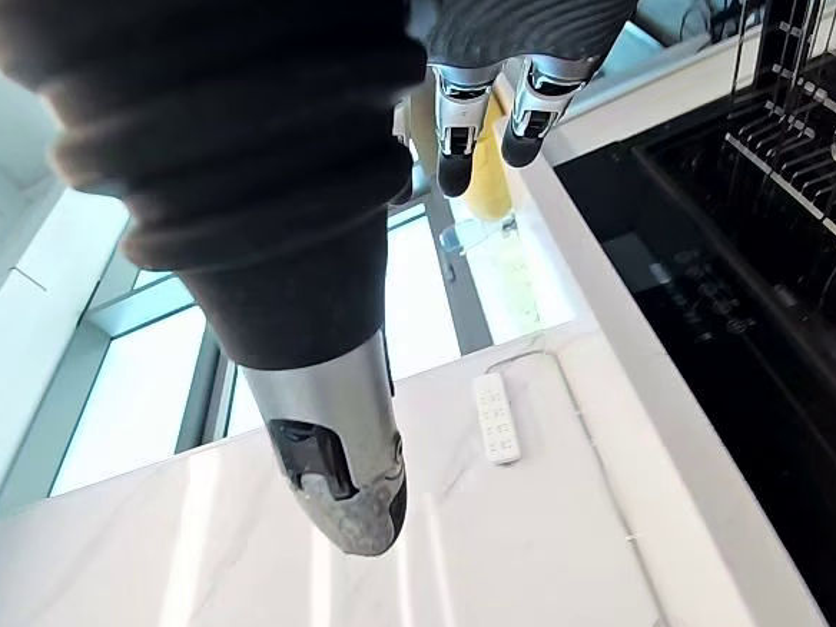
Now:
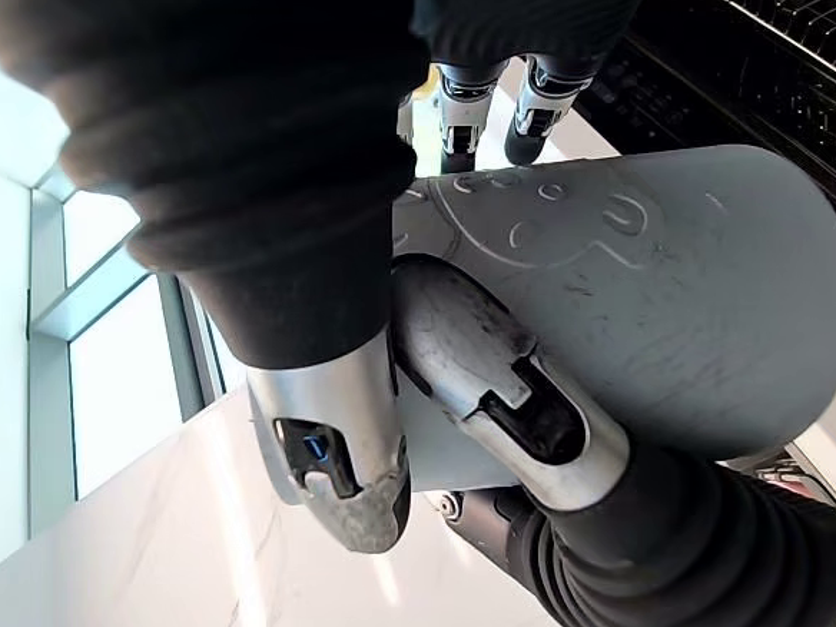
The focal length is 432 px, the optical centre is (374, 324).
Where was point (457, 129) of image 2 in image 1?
on the gripper
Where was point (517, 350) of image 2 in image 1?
moved
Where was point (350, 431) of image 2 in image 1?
moved
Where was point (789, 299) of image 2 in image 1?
out of view
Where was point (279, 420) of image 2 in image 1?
on the gripper
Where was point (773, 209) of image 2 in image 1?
out of view
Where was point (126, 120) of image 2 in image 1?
on the gripper
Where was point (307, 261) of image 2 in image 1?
on the gripper
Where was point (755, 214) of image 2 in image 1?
out of view
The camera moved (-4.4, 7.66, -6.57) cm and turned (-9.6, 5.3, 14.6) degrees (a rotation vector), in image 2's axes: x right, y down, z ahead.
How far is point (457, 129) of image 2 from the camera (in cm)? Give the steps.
Match in image 1: it moves with the camera, so can't triangulate
Estimated depth ≈ 17.5 cm
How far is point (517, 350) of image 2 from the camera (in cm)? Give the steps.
Match in image 1: it moved, so can't triangulate
Estimated depth ≈ 7.1 cm
